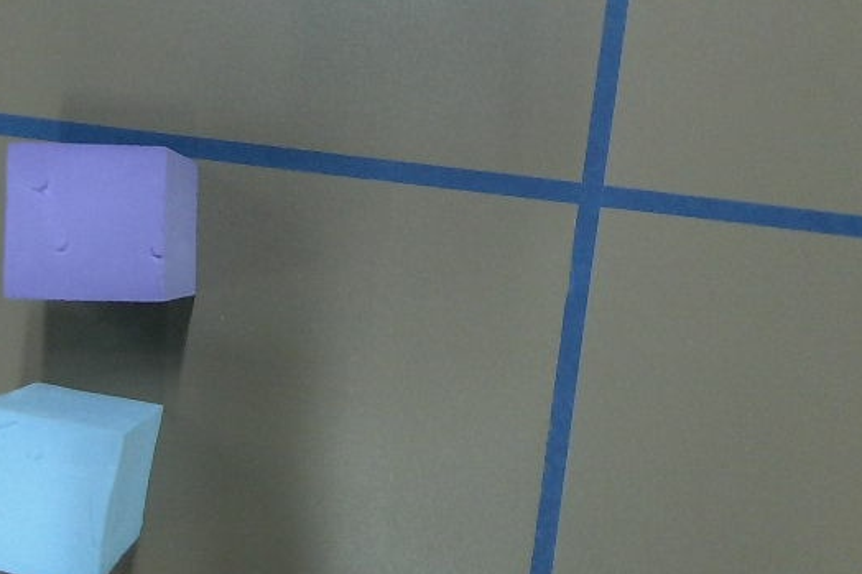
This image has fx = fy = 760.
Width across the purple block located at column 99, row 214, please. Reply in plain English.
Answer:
The purple block located at column 99, row 214: about 3.0 in.
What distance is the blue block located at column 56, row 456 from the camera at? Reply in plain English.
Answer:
11.4 in, roughly.
